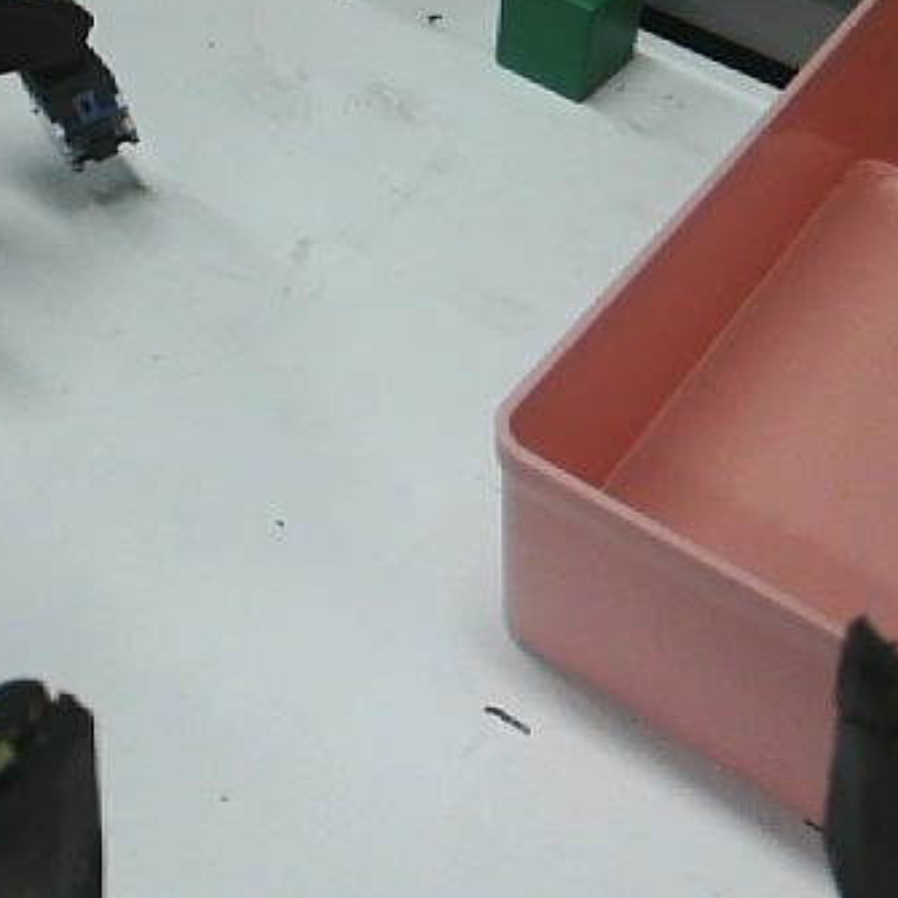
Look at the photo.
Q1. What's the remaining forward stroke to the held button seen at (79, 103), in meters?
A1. Approx. 0.407 m.

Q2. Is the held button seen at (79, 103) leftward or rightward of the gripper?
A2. Left.

